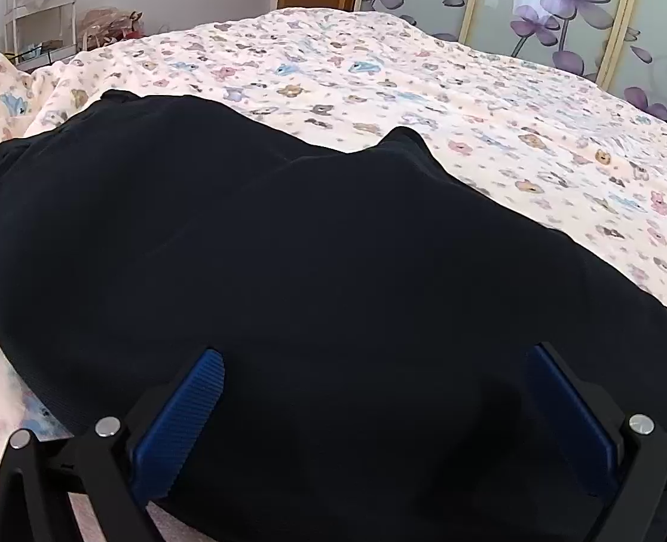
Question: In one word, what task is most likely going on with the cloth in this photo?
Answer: Folding

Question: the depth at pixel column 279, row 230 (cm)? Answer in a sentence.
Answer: Along the camera's viewing axis, pixel column 279, row 230 is 15.6 cm out.

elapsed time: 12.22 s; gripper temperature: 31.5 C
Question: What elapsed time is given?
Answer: The elapsed time given is 12.22 s.

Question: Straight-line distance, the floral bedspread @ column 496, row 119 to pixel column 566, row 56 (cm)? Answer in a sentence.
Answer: The vector from the floral bedspread @ column 496, row 119 to pixel column 566, row 56 has a length of 177.6 cm.

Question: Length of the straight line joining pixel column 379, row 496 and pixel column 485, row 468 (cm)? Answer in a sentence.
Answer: Going straight from pixel column 379, row 496 to pixel column 485, row 468 covers 3.5 cm.

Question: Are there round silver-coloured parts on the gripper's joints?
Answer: Yes, there are round silver-coloured parts on the gripper's joints.

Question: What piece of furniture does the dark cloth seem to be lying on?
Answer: A bed with a patterned cover

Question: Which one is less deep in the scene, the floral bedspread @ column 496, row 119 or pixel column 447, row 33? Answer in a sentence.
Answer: When the floral bedspread @ column 496, row 119 and pixel column 447, row 33 are compared by distance to the camera, the closer is the floral bedspread @ column 496, row 119.

